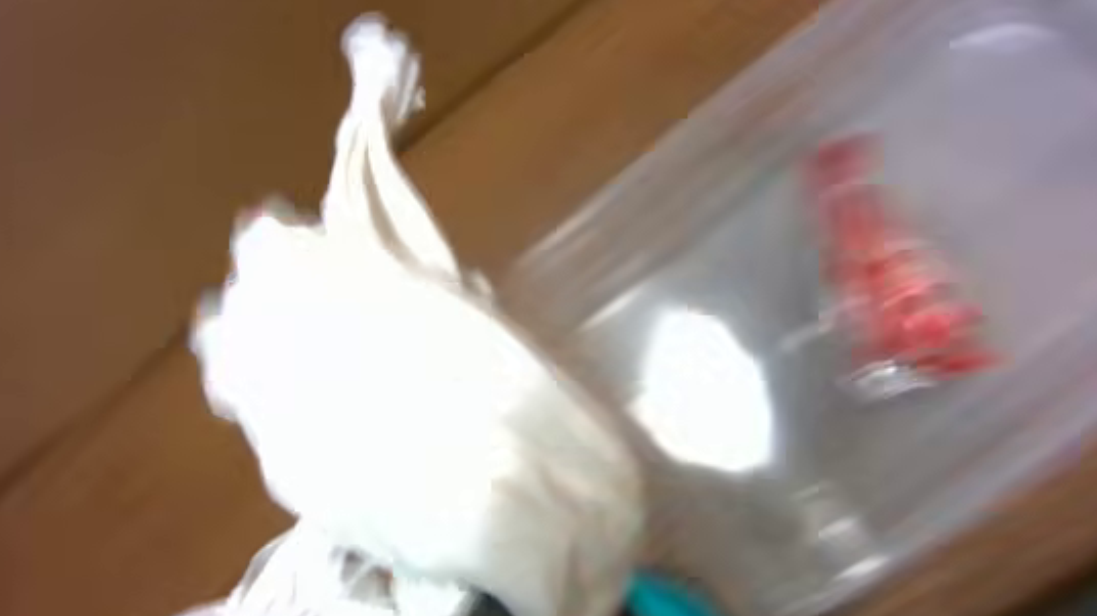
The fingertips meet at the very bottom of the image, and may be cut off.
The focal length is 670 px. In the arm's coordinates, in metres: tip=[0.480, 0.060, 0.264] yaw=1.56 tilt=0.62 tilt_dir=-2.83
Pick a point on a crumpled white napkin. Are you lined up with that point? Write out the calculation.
Crumpled white napkin: at (414, 430)
Where the gripper would land if lowered vertically: (665, 495)
Offset right in the image ≈ -0.012 m
Offset up in the image ≈ 0.024 m
Image right, in the arm's axes = (cos(yaw), sin(yaw)) = (cos(1.56), sin(1.56)) = (0.011, 1.000)
Image up, in the arm's axes = (-sin(yaw), cos(yaw)) = (-1.000, 0.011)
Move = offset right × image right + offset up × image up = -0.012 × (0.011, 1.000) + 0.024 × (-1.000, 0.011) = (-0.024, -0.012) m
New position = tip + move = (0.480, 0.060) + (-0.024, -0.012) = (0.456, 0.048) m
Length of the move = √((-0.024)² + (-0.012)²) = 0.027 m
Lined up (within 0.02 m)? 0.027 ≥ 0.02, so no
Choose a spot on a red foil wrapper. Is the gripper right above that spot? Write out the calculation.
Red foil wrapper: at (893, 295)
Where the gripper would land if lowered vertically: (665, 495)
Offset right in the image ≈ 0.120 m
Offset up in the image ≈ 0.103 m
Image right, in the arm's axes = (cos(yaw), sin(yaw)) = (cos(1.56), sin(1.56)) = (0.011, 1.000)
Image up, in the arm's axes = (-sin(yaw), cos(yaw)) = (-1.000, 0.011)
Move = offset right × image right + offset up × image up = 0.120 × (0.011, 1.000) + 0.103 × (-1.000, 0.011) = (-0.102, 0.121) m
New position = tip + move = (0.480, 0.060) + (-0.102, 0.121) = (0.378, 0.181) m
Length of the move = √((-0.102)² + 0.121²) = 0.158 m
Lined up (within 0.02 m)? 0.158 ≥ 0.02, so no
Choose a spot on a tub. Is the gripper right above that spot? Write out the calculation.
Tub: at (1048, 254)
Where the gripper would land if lowered vertically: (665, 495)
Offset right in the image ≈ 0.193 m
Offset up in the image ≈ 0.120 m
Image right, in the arm's axes = (cos(yaw), sin(yaw)) = (cos(1.56), sin(1.56)) = (0.011, 1.000)
Image up, in the arm's axes = (-sin(yaw), cos(yaw)) = (-1.000, 0.011)
Move = offset right × image right + offset up × image up = 0.193 × (0.011, 1.000) + 0.120 × (-1.000, 0.011) = (-0.118, 0.194) m
New position = tip + move = (0.480, 0.060) + (-0.118, 0.194) = (0.362, 0.254) m
Length of the move = √((-0.118)² + 0.194²) = 0.227 m
Lined up (within 0.02 m)? 0.227 ≥ 0.02, so no
